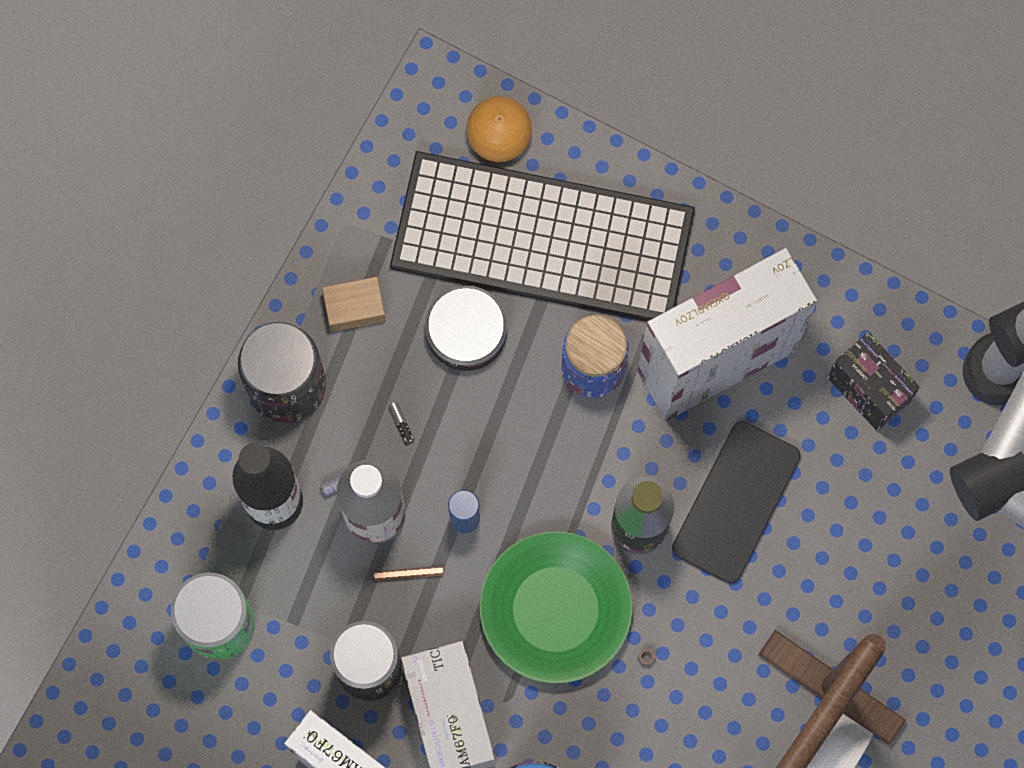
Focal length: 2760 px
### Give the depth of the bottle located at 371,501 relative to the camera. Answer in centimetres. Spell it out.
Two hundred sixty-eight centimetres

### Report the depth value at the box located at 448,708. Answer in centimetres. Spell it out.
Two hundred seventy-three centimetres

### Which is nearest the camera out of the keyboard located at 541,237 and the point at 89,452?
The keyboard located at 541,237

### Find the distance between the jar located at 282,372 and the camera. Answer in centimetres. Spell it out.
Two hundred seventy-six centimetres

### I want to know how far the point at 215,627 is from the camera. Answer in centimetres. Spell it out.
Two hundred seventy-one centimetres

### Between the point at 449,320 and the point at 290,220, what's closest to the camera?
The point at 449,320

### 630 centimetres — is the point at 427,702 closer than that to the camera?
Yes

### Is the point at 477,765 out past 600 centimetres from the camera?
No

